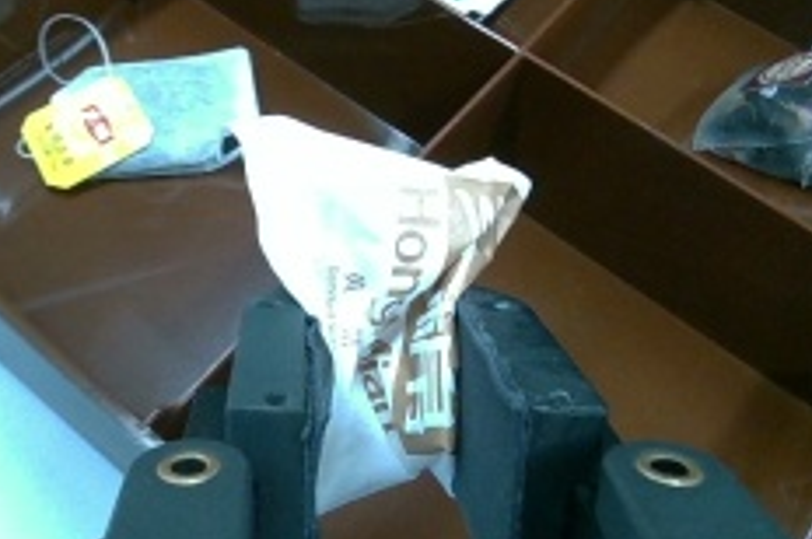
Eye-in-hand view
Operator: Find the yellow-tagged tea bag. Give the pixel, then the depth in centimeters.
Robot: (159, 110), 21.1 centimeters
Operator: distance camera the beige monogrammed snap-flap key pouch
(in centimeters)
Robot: Not in this picture.
